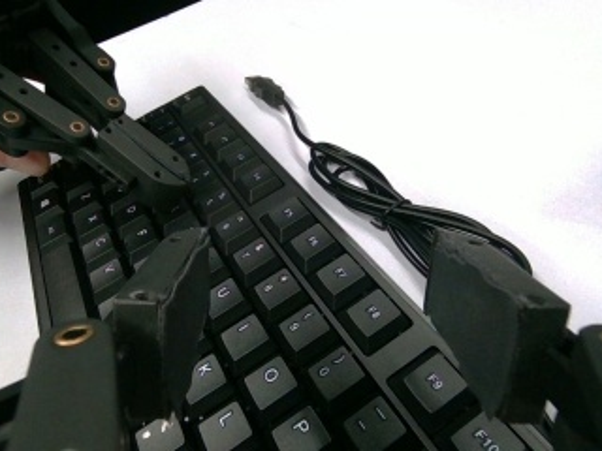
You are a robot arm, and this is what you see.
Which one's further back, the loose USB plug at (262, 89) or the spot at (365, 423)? The loose USB plug at (262, 89).
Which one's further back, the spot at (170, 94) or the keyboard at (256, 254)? The spot at (170, 94).
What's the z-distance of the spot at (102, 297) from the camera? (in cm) About 17 cm.
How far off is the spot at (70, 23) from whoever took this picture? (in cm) About 18 cm.
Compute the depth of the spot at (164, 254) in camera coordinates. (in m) About 0.08 m.
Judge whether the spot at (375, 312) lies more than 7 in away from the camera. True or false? False.
